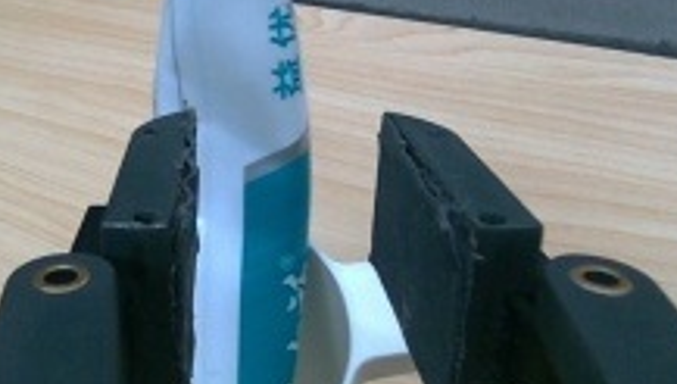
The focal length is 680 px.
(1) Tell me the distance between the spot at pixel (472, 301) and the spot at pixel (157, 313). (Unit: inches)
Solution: Approx. 1.3 inches.
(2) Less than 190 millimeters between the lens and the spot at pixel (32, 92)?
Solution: No.
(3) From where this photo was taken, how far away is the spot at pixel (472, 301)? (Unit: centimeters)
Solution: Approx. 7.8 centimeters.
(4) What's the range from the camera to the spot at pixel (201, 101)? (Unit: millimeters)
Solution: Approx. 132 millimeters.
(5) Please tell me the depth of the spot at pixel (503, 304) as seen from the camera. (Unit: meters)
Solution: Approx. 0.078 meters.
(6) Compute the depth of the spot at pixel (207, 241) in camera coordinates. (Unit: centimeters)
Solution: Approx. 13.9 centimeters.
